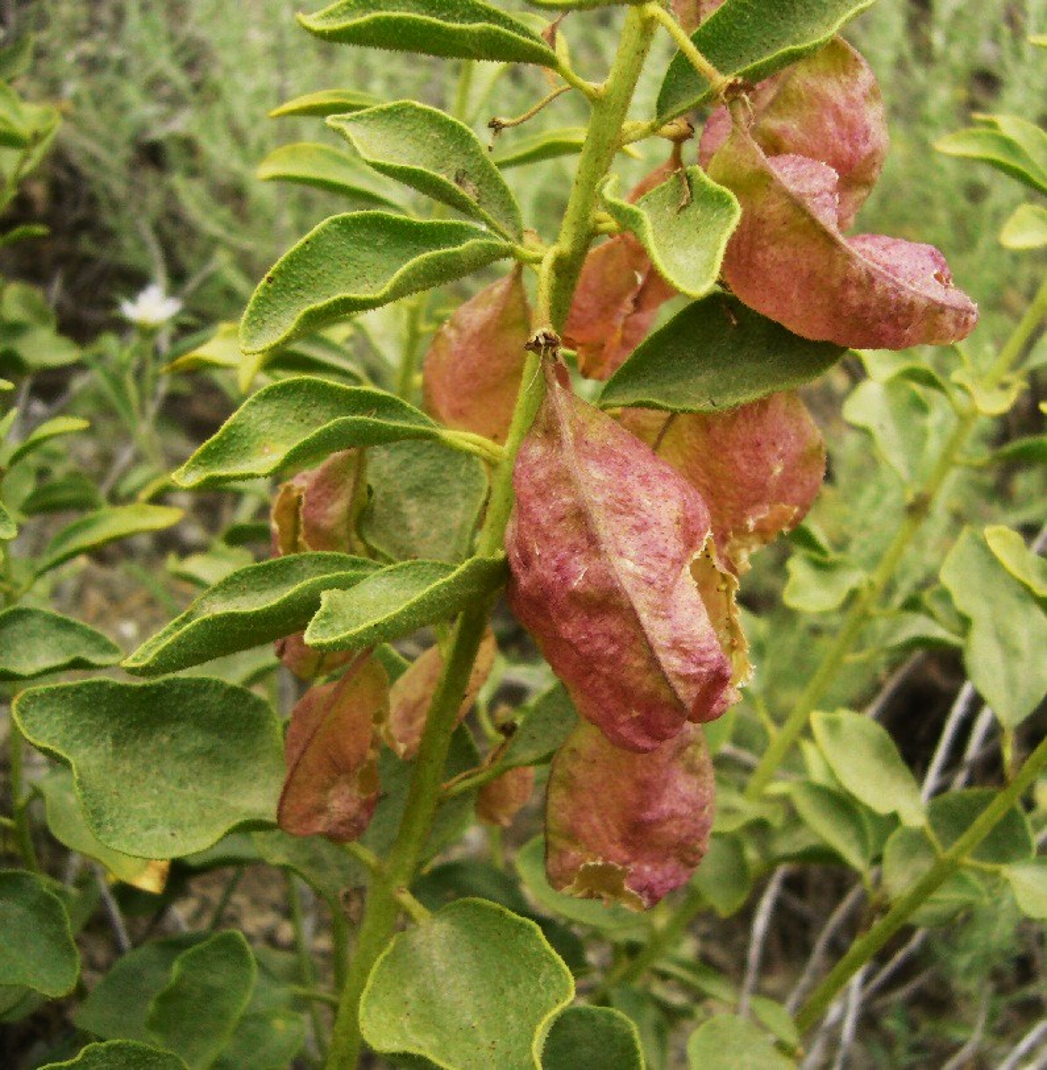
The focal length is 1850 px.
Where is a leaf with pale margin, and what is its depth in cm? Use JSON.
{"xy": [361, 270], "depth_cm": 18.9}
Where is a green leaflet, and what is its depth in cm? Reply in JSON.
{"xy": [300, 428], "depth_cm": 19.5}
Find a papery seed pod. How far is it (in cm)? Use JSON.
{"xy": [619, 575], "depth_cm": 18.4}
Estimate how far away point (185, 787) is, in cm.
22.1
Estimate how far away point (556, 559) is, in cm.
18.7
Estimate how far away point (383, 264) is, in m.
0.19
